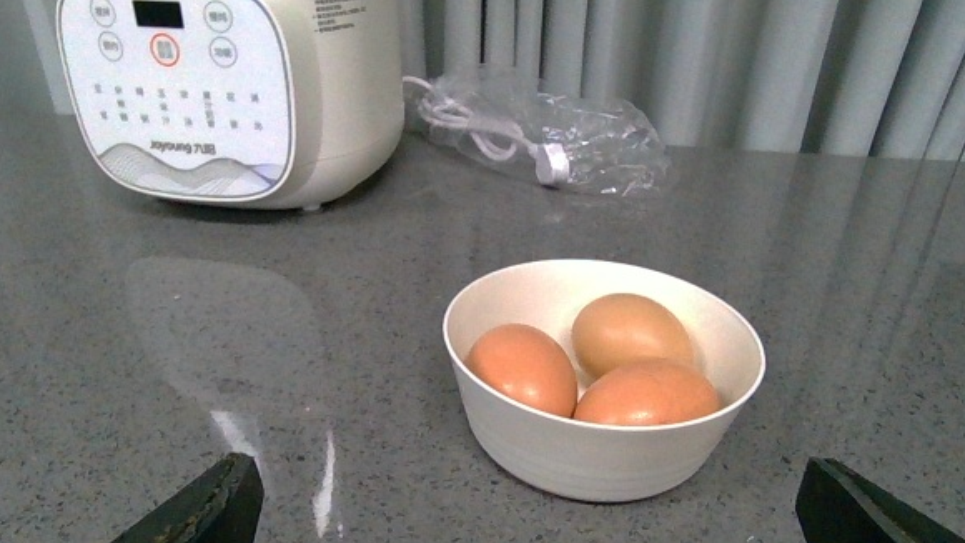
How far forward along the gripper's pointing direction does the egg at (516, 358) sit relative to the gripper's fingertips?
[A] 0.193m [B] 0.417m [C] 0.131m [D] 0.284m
C

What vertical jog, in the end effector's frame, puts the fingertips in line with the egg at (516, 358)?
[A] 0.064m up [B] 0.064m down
B

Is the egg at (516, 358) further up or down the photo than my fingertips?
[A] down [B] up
B

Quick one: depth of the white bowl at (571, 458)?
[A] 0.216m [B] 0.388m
A

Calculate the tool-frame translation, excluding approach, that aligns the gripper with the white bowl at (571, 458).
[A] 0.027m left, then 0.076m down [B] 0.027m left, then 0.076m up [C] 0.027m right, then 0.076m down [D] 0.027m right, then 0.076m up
C

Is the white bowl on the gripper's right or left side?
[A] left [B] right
B

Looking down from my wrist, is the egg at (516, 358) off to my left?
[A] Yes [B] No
B

